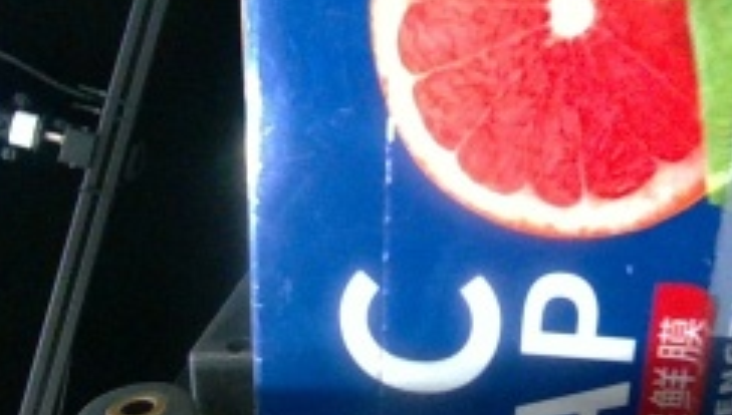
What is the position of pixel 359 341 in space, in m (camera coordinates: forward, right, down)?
(0.067, -0.001, 0.014)

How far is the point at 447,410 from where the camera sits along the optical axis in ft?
0.218

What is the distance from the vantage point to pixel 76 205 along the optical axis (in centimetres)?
88.1

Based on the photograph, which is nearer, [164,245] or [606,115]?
[606,115]

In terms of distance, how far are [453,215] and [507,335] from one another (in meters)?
0.013

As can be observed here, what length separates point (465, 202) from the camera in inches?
2.44

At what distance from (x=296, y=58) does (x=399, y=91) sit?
0.010 m

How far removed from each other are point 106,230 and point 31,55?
23.6 cm

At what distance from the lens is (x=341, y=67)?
6.2 centimetres

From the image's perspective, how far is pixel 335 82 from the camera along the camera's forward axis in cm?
6.2

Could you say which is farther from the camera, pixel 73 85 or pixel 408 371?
pixel 73 85

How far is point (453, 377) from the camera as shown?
6.6 centimetres

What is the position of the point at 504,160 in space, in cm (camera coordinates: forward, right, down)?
(6.1, 1.3, -0.4)

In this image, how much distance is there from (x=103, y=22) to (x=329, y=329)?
92.3 cm

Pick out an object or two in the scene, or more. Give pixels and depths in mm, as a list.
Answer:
- grapefruit (555, 94): 59 mm

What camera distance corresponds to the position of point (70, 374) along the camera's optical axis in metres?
0.908

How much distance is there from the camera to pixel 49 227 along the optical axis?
2.946 ft

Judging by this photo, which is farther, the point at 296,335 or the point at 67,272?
the point at 67,272
